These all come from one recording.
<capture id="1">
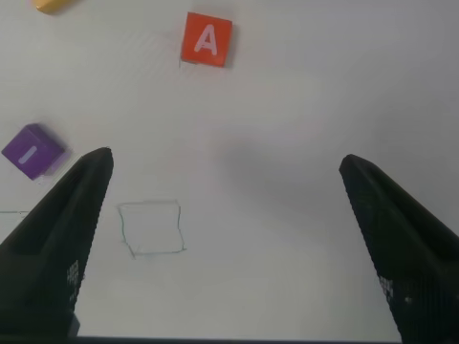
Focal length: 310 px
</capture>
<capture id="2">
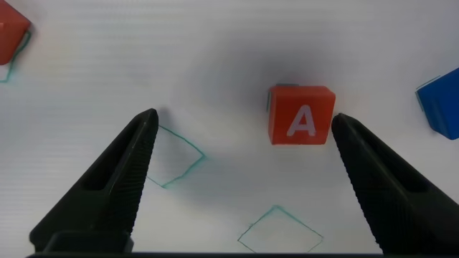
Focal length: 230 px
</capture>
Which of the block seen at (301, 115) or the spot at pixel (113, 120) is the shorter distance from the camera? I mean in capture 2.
the block seen at (301, 115)

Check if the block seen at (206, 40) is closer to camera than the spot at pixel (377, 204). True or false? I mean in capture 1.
false

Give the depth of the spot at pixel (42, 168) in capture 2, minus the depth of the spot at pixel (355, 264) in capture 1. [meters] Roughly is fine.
-0.13 m

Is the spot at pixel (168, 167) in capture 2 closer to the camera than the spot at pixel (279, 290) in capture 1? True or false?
true

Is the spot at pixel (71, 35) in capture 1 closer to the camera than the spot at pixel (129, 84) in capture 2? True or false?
false

